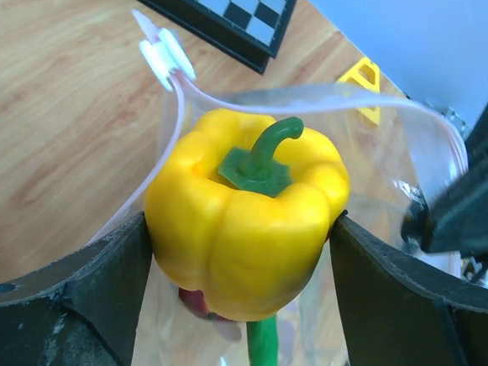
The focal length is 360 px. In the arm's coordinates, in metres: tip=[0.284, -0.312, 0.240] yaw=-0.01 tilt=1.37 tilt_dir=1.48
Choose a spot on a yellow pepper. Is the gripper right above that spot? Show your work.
Yellow pepper: at (248, 191)
Spot straight below the gripper: (242, 221)
Offset right in the picture ≈ -0.010 m
Offset up in the picture ≈ -0.001 m
Picture right, in the arm's axes = (cos(yaw), sin(yaw)) = (cos(-0.01), sin(-0.01)) = (1.000, -0.010)
Picture up, in the arm's axes = (-sin(yaw), cos(yaw)) = (0.010, 1.000)
Move = offset right × picture right + offset up × picture up = -0.010 × (1.000, -0.010) + (-0.001) × (0.010, 1.000) = (-0.010, -0.001) m
New position = tip + move = (0.284, -0.312) + (-0.010, -0.001) = (0.274, -0.313) m
Distance to move = √((-0.010)² + (-0.001)²) = 0.010 m
Lined up (within 0.02 m)? 0.010 < 0.02, so yes
